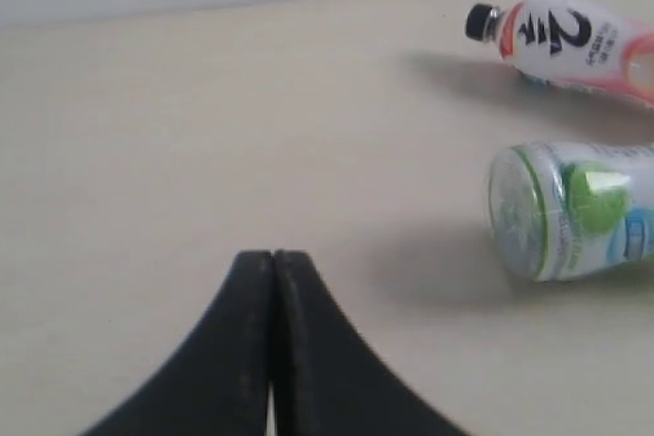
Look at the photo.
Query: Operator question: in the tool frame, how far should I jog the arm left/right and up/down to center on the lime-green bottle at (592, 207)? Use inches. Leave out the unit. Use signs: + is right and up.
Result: [6.0, -2.9]
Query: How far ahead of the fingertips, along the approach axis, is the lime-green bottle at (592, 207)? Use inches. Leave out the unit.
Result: 7.0
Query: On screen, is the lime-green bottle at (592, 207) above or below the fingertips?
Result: above
